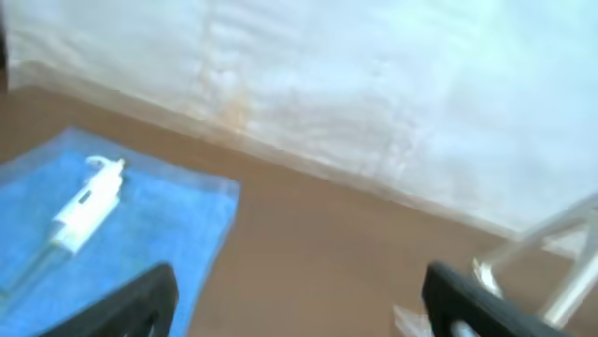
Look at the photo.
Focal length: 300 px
Can you tell how far the plain pale wall at (375, 84) is from the camera (centimetres)? Format: JSON
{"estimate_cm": 59.5}
I want the depth gap: how far behind the spot at pixel (74, 243) is the spot at pixel (133, 101) (centimetres)? Format: JSON
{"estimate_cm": 28.5}
Judging by depth only, is the spot at pixel (320, 318) nearer to the viewer than the spot at pixel (511, 36)? Format: JSON
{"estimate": true}
